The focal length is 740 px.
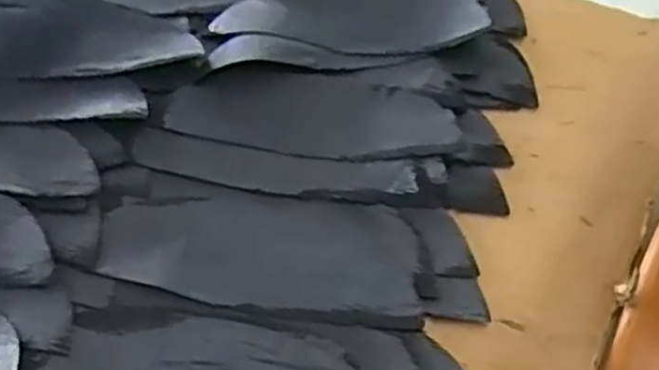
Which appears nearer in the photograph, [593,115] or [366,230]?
[366,230]

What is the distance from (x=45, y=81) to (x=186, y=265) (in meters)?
0.134

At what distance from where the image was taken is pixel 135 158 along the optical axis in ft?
1.077

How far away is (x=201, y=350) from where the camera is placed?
27.0 cm

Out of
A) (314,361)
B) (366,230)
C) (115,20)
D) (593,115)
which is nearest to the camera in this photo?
(314,361)

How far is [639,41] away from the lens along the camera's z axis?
0.356 meters

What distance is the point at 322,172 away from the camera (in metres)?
0.316

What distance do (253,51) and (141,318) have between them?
14.7cm

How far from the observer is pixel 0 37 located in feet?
1.229

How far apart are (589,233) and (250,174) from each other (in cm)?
14.3

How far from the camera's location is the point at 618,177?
308 millimetres

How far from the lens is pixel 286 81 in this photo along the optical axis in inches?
13.87

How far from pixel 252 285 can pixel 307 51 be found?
0.430ft

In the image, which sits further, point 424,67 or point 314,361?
point 424,67

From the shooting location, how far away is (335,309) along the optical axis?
0.275 meters

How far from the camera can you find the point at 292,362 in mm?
263

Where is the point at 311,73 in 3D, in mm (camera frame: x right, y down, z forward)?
(-8, -53, 352)

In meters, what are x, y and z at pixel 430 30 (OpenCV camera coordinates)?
(0.049, -0.075, 0.358)

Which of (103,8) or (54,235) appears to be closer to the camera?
(54,235)

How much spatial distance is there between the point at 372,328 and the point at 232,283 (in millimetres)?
57

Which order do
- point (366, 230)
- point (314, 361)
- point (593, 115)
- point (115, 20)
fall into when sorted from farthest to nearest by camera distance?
point (115, 20) > point (593, 115) > point (366, 230) > point (314, 361)

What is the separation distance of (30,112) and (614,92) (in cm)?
26.8

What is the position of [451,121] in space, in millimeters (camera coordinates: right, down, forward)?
(54, -28, 324)
